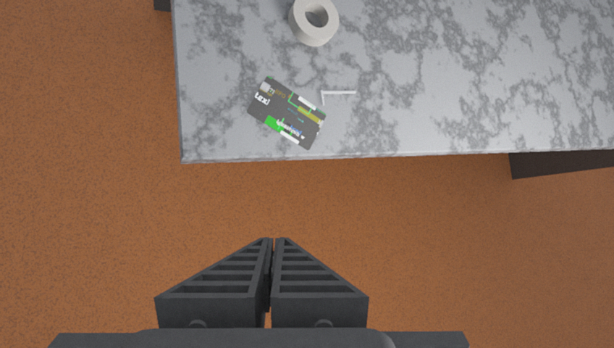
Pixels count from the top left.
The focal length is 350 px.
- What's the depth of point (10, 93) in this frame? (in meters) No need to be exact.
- 1.02 m
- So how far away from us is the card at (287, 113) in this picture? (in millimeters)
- 409 mm
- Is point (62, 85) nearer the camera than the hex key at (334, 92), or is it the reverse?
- the hex key at (334, 92)
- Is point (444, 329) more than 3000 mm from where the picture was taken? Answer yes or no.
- no
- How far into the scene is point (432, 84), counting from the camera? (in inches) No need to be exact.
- 20 in
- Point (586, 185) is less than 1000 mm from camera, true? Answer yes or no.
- no
